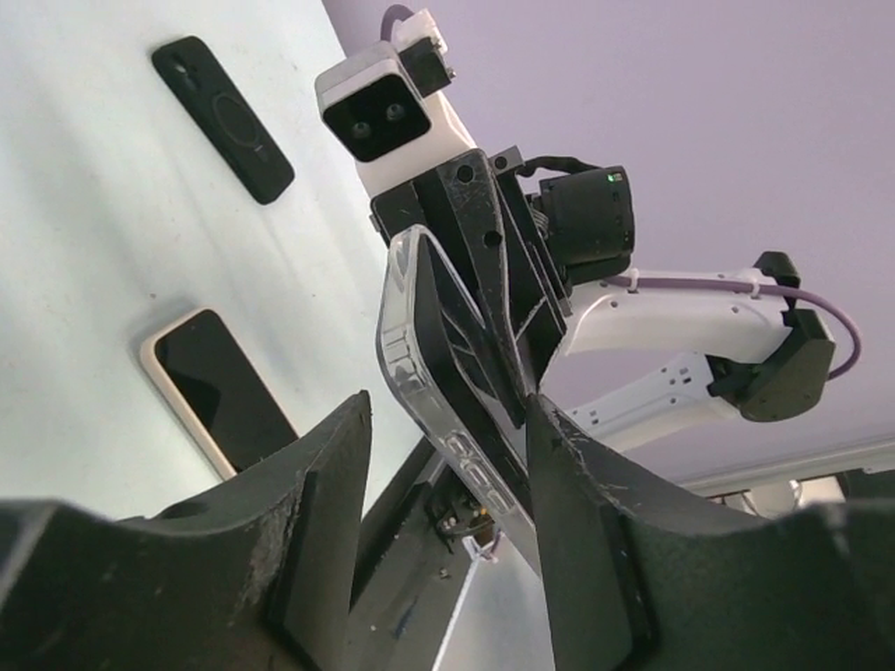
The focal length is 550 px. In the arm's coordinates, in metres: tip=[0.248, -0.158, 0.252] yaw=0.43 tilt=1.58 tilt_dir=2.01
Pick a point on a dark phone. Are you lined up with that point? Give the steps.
Dark phone: at (445, 358)
Going straight down, the gripper lands at: (445, 404)
Offset right in the image: about -0.008 m
Offset up in the image: about 0.008 m
Image right, in the arm's axes = (cos(yaw), sin(yaw)) = (cos(0.43), sin(0.43)) = (0.909, 0.417)
Image up, in the arm's axes = (-sin(yaw), cos(yaw)) = (-0.417, 0.909)
Move = offset right * image right + offset up * image up = -0.008 * (0.909, 0.417) + 0.008 * (-0.417, 0.909) = (-0.011, 0.004) m
Target = tip + move = (0.248, -0.158) + (-0.011, 0.004) = (0.237, -0.154) m
Length of the move = sqrt((-0.011)^2 + 0.004^2) = 0.012 m
Lined up (within 0.02 m)? 0.012 < 0.02, so yes
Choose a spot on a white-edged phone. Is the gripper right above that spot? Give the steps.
White-edged phone: at (217, 390)
Going straight down, the gripper lands at: (445, 404)
Offset right in the image: about 0.083 m, after correcting for the viewing angle (in raw pixels, the point is left of the landing spot)
Offset up in the image: about 0.139 m
Image right, in the arm's axes = (cos(yaw), sin(yaw)) = (cos(0.43), sin(0.43)) = (0.909, 0.417)
Image up, in the arm's axes = (-sin(yaw), cos(yaw)) = (-0.417, 0.909)
Move = offset right * image right + offset up * image up = 0.083 * (0.909, 0.417) + 0.139 * (-0.417, 0.909) = (0.017, 0.161) m
Target = tip + move = (0.248, -0.158) + (0.017, 0.161) = (0.265, 0.003) m
Length of the move = sqrt(0.017^2 + 0.161^2) = 0.162 m
Lined up (within 0.02 m)? 0.162 >= 0.02, so no
